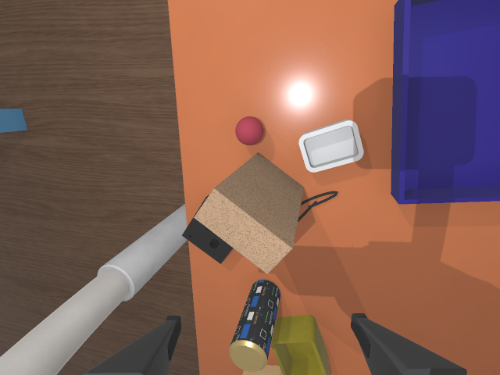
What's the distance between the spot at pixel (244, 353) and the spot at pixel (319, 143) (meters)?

0.298

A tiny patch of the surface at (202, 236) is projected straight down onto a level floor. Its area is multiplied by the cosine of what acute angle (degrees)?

0

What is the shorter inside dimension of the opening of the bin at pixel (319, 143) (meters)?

0.042

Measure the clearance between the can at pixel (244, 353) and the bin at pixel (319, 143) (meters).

0.212

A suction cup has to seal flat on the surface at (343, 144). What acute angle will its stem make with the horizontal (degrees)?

90

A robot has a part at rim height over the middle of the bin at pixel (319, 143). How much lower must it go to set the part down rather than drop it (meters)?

0.017

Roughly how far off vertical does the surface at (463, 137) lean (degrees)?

90

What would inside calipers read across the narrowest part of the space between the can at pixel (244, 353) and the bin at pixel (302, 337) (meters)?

0.034

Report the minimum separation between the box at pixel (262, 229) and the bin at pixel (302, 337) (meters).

0.211

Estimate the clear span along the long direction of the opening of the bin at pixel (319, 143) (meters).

0.063

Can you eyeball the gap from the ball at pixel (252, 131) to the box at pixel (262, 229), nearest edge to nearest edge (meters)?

0.014

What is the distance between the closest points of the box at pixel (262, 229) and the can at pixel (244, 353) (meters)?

0.147

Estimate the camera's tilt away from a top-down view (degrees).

23

